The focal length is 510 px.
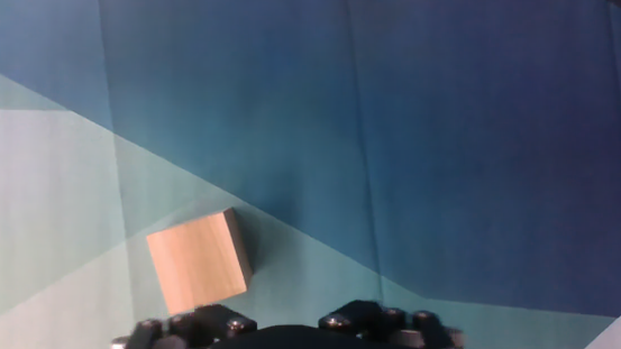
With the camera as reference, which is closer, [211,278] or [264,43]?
[211,278]

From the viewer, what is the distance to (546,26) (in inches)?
16.76

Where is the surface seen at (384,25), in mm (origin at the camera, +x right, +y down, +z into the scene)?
(61, -124, 421)

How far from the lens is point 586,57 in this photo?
0.43 meters

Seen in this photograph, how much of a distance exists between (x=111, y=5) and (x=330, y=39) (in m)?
0.18

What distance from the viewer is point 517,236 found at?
1.391ft

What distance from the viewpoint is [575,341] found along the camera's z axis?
0.42 meters

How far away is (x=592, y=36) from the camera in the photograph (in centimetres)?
42.7

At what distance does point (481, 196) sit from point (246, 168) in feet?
0.64

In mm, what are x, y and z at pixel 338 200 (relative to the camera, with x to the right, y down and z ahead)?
(23, 21, 419)

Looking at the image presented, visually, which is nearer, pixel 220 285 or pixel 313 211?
pixel 220 285

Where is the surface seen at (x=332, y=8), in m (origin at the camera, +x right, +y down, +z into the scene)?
(0.019, -0.138, 0.420)

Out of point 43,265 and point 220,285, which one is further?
point 43,265

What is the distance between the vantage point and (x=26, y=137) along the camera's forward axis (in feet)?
1.35

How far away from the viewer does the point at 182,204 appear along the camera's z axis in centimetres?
41.5

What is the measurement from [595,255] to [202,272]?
31.8 centimetres

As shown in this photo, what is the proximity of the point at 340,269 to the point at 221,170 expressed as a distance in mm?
128

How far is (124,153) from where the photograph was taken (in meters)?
0.41

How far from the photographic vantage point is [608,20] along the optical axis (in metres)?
0.43

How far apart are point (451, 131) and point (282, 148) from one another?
14.1 centimetres

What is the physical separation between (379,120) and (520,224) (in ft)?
0.47
